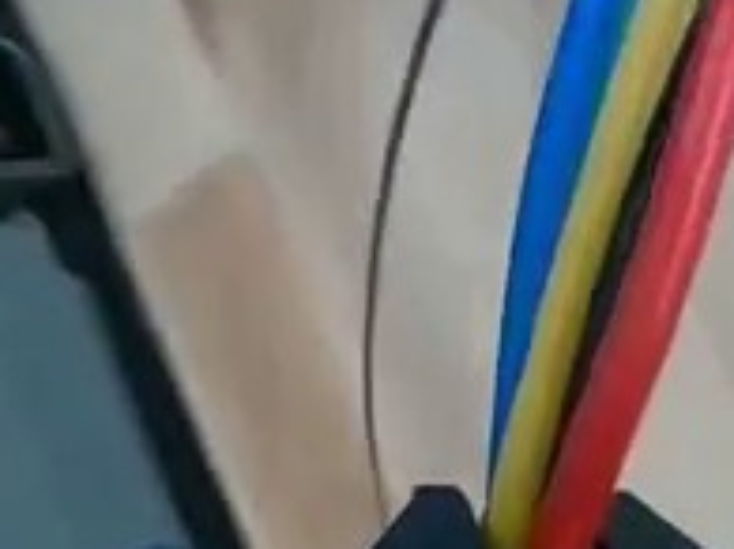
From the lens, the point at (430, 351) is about 29.6 cm away.
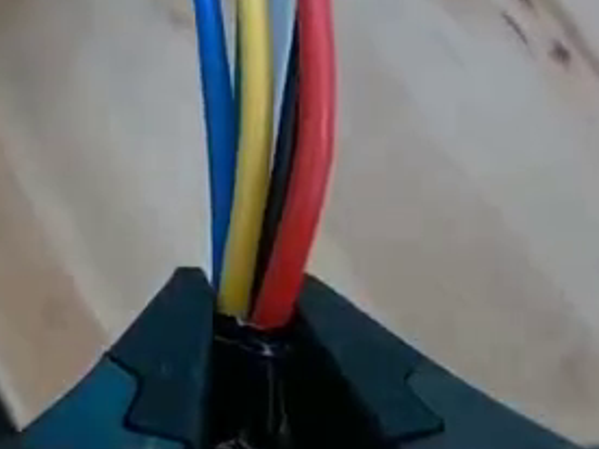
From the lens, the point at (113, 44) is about 25.4 cm away.
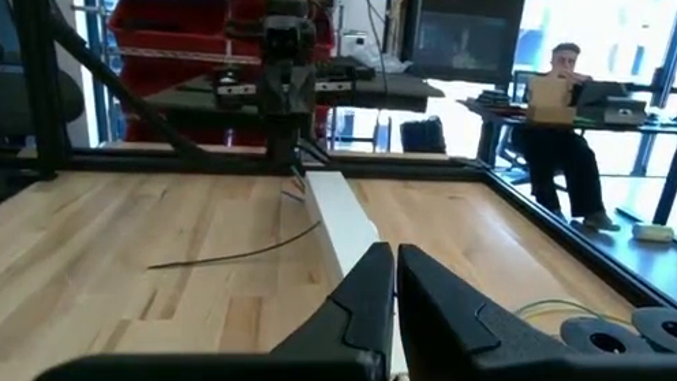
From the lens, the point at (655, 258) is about 250.4 cm away.
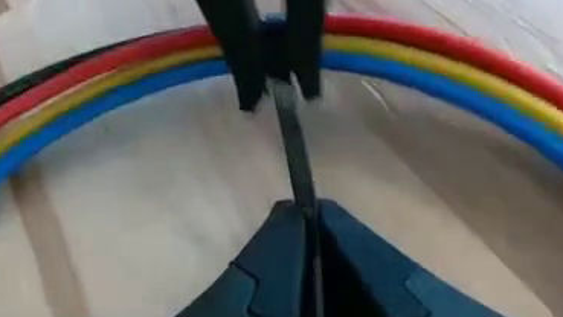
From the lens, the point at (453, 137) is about 11.6 cm away.
